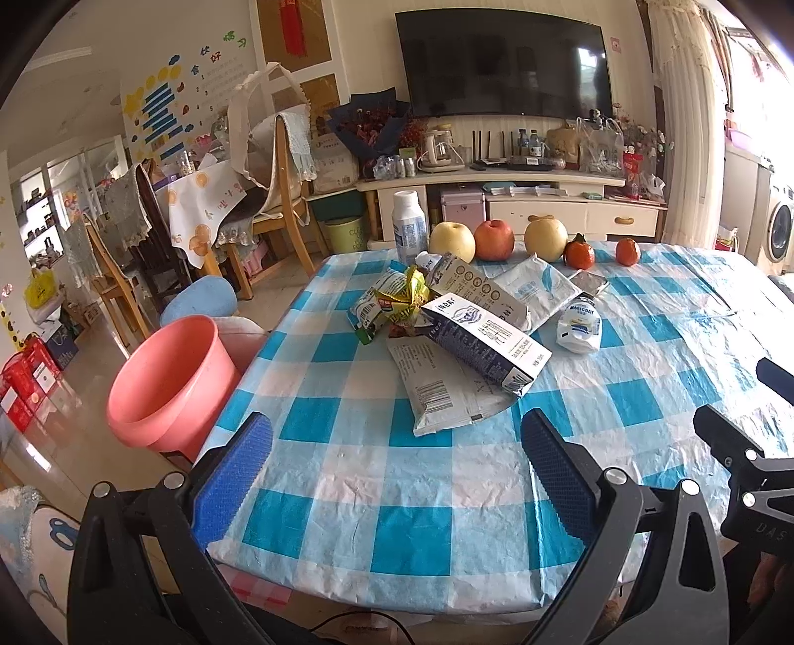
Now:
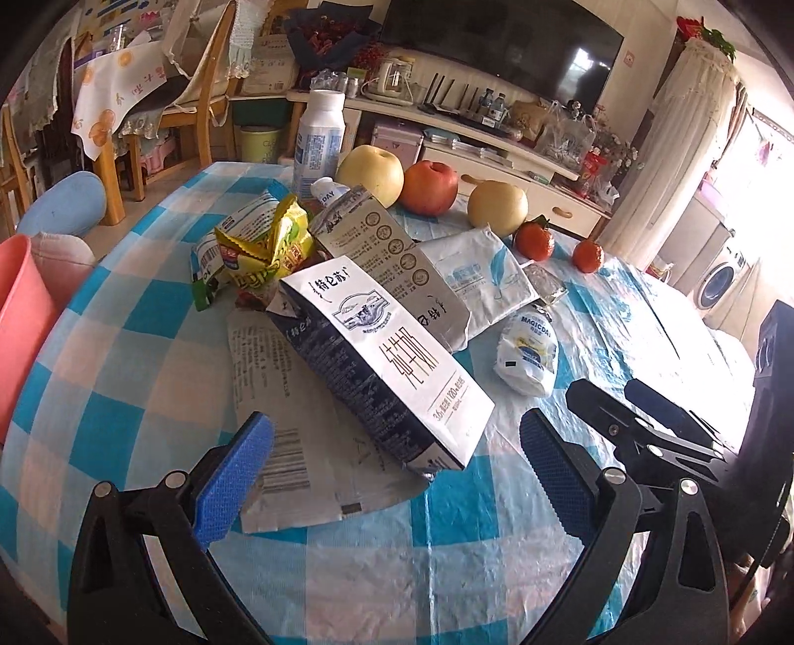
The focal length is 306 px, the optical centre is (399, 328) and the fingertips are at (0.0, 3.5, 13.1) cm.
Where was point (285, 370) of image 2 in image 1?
[430, 357]
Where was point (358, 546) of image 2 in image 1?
[483, 443]
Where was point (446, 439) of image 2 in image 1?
[520, 365]
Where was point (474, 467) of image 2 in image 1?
[550, 396]
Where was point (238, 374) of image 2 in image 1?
[402, 366]
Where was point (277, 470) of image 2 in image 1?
[433, 399]
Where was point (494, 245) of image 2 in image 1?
[541, 266]
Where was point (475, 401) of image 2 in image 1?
[537, 349]
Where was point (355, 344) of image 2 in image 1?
[465, 327]
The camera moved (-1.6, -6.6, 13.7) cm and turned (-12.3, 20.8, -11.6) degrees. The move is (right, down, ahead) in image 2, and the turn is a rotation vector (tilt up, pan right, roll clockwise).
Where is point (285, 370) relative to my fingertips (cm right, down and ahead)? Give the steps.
Same point in image 1: (430, 357)
Lens distortion: small
With the camera's turn undone = (430, 357) rotated by (12.3, -20.8, 11.6) degrees = (317, 285)
Parallax in y = 285 - 370 = -85 px
Pixels from centre = 285 - 328 = -43 px
Depth = (focal length · move down - pixels from centre · move ahead) / parallax = (306 · (-6.6) - (-43) · 13.7) / (-85) = (-2019.6 - (-589.1)) / (-85) = -1430.5 / (-85) = 16.8 cm
Right of the camera ≈ -6.6 cm
Down from the camera ≈ 2.4 cm
From the fingertips = (right, down, depth) - fingertips = (-6.6, 2.4, 16.8) - (0.0, 3.5, 13.1) = (-6.6, -1.1, 3.7) cm
Between the fingers? no
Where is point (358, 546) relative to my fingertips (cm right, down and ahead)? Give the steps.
Same point in image 1: (483, 443)
Lens distortion: too large to triangulate
Estimated depth ≈ 12.9 cm
Right of the camera ≈ -2.1 cm
Down from the camera ≈ 11.3 cm
From the fingertips = (right, down, depth) - fingertips = (-2.1, 11.3, 12.9) - (0.0, 3.5, 13.1) = (-2.1, 7.8, -0.2) cm
Between the fingers? no
